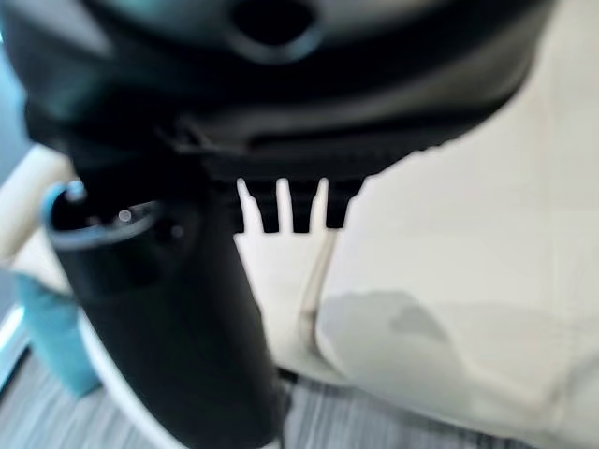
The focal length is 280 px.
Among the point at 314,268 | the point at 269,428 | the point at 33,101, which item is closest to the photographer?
the point at 33,101

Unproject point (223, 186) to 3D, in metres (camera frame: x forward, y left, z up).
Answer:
(0.077, 0.021, 0.013)

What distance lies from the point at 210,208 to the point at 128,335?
3.7cm

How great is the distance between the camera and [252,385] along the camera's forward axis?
9.2cm

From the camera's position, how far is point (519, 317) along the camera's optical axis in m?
0.238

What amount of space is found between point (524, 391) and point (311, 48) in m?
0.302

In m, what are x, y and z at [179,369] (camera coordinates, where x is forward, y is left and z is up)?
(0.078, 0.033, -0.037)

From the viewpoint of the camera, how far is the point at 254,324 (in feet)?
0.297

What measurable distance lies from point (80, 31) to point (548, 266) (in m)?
0.315

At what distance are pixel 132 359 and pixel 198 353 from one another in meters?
0.016

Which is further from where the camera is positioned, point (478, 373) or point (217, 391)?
point (478, 373)

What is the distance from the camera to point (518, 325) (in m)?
0.237

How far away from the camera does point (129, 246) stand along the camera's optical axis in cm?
6.1

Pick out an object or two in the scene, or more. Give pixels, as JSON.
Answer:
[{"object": "blue-grey cushion", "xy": [47, 324]}]

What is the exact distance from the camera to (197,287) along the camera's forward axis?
0.234 ft

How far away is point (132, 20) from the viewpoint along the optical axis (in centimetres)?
4.0

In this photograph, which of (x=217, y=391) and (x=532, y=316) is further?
(x=532, y=316)

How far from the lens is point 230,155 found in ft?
0.214
